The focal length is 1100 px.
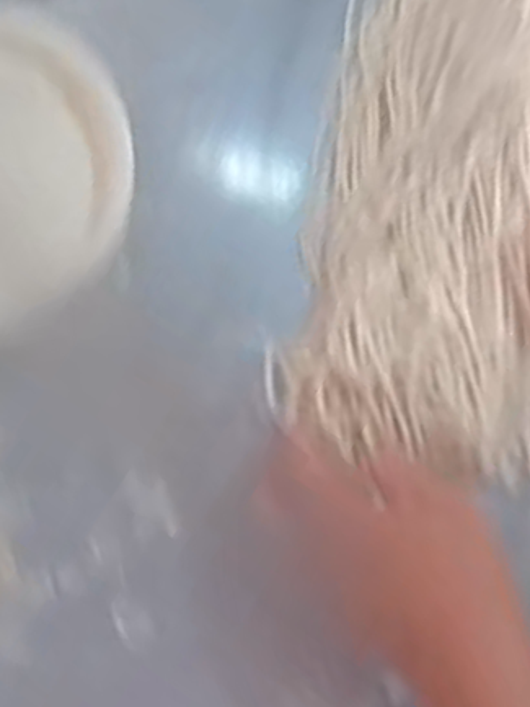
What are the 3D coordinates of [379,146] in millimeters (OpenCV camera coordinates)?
(66, -122, 654)

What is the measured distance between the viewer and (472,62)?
633 millimetres

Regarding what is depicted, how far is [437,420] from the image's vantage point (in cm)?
59.1

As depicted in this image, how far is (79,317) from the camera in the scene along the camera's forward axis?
62.1 centimetres

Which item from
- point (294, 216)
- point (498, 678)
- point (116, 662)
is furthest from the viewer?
point (294, 216)

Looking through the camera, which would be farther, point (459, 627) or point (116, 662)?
point (116, 662)

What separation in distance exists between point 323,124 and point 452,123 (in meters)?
0.084

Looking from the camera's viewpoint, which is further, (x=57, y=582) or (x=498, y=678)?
(x=57, y=582)

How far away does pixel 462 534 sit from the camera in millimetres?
500

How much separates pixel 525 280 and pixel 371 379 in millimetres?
116

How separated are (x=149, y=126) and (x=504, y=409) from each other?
0.872 ft

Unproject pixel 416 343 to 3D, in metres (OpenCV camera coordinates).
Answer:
(0.079, -0.006, 0.595)

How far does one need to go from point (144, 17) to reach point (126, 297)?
0.187 metres

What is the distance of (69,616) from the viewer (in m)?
0.604

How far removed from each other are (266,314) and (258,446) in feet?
0.258

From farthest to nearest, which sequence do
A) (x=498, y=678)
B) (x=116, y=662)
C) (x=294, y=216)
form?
(x=294, y=216) > (x=116, y=662) > (x=498, y=678)

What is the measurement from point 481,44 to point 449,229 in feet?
0.355

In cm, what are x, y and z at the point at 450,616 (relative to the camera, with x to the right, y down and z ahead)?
(7.8, 11.2, 48.6)

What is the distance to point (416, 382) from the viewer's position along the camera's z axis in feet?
1.935

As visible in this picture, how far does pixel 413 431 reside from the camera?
23.05 inches

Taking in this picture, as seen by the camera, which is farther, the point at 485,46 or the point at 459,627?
the point at 485,46

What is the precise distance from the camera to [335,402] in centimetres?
59.7

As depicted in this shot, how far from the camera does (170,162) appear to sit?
2.175 feet
